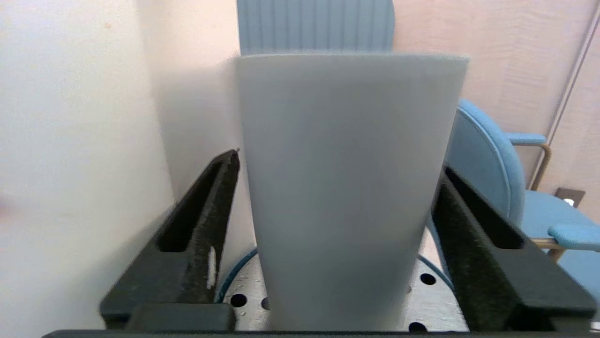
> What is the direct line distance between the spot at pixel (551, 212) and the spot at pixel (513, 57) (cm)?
55.2 cm.
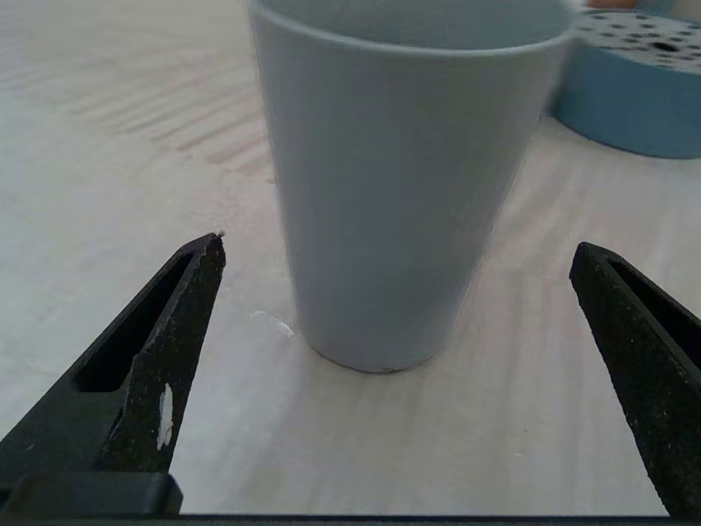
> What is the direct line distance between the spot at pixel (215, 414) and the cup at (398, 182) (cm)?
10.7 cm.
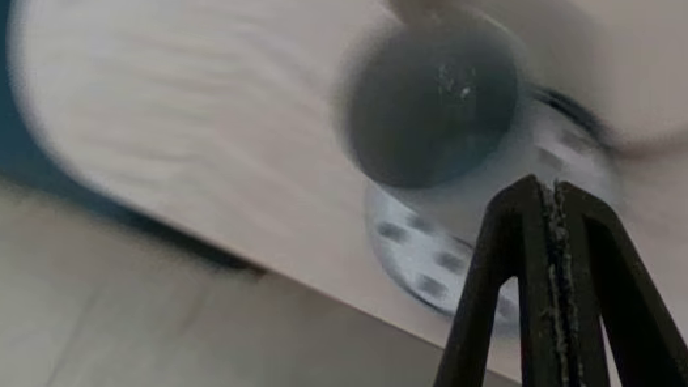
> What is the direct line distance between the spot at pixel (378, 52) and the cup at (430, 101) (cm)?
3.1 cm.
